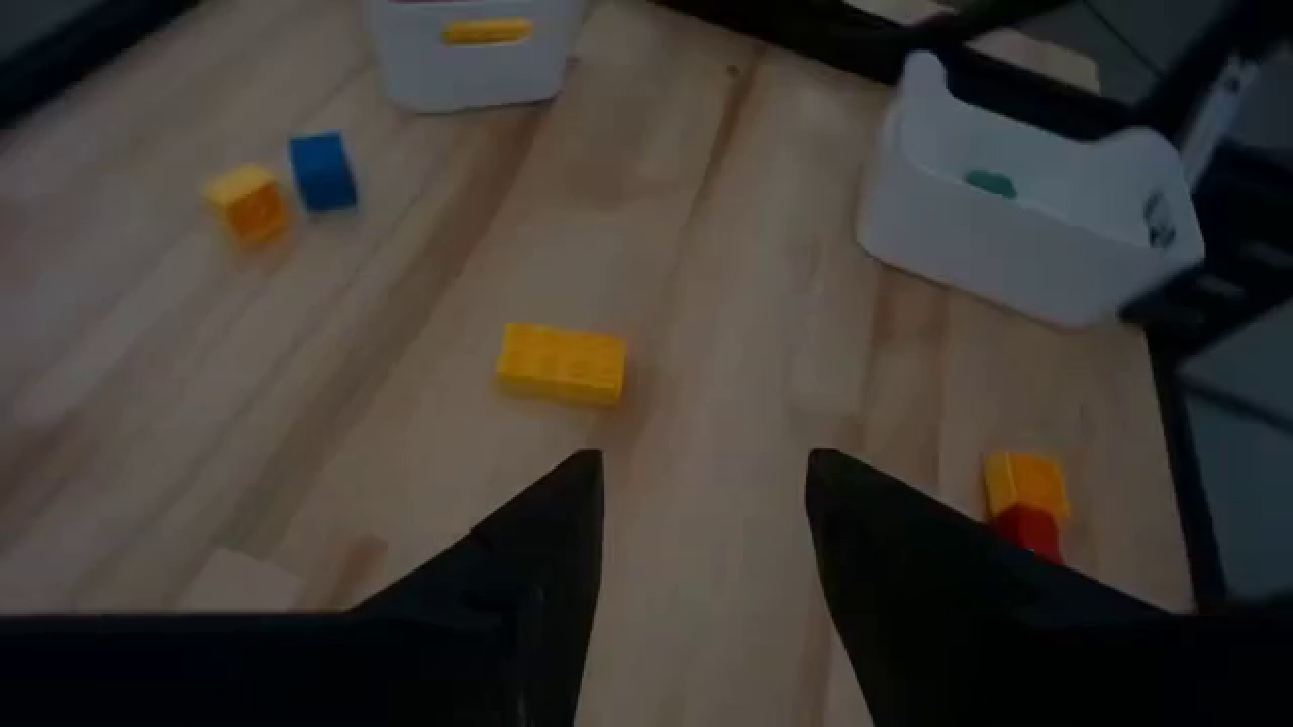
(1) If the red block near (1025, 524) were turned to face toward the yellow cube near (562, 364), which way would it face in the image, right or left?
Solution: left
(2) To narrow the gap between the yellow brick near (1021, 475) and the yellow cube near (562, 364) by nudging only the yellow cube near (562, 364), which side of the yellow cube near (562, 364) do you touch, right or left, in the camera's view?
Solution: left
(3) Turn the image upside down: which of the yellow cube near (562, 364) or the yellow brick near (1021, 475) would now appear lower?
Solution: the yellow cube
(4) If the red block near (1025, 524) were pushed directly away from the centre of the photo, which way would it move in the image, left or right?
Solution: right
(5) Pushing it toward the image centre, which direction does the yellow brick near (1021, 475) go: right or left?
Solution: left
